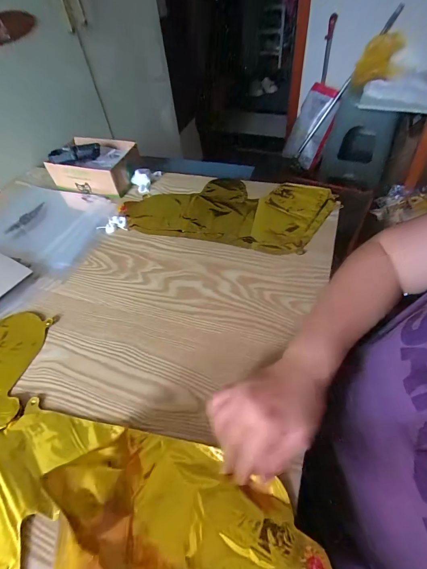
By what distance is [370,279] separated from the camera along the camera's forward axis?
38.5 cm

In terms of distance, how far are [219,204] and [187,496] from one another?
522 millimetres

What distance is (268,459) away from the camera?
0.274 metres

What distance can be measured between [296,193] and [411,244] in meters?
0.315

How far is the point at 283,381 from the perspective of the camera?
28.8cm

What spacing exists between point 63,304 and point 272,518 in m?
0.417

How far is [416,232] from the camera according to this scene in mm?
366

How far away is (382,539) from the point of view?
28.8 cm

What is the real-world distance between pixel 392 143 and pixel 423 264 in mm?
2090

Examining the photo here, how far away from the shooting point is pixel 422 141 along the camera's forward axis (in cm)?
94.5

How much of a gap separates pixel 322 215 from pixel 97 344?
476mm

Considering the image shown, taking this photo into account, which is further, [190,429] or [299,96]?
[299,96]

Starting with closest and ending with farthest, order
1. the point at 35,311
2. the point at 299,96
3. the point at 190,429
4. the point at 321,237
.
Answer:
the point at 190,429 → the point at 35,311 → the point at 321,237 → the point at 299,96

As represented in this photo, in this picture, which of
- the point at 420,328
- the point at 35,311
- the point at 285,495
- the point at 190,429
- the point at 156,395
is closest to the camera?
the point at 420,328

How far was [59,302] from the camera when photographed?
1.621 ft

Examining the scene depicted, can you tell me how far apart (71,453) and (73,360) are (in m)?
0.125

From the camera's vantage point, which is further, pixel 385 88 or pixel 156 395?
pixel 385 88

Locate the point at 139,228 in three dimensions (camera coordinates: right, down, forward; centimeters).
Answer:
(-15.2, -11.6, 60.8)

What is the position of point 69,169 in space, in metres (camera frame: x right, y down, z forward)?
(-0.320, -0.257, 0.659)

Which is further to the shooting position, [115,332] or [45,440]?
[115,332]

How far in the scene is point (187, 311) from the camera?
1.521 feet

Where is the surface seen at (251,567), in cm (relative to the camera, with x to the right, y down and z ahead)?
(3.5, 25.7, 26.7)

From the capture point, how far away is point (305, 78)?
229.4 centimetres
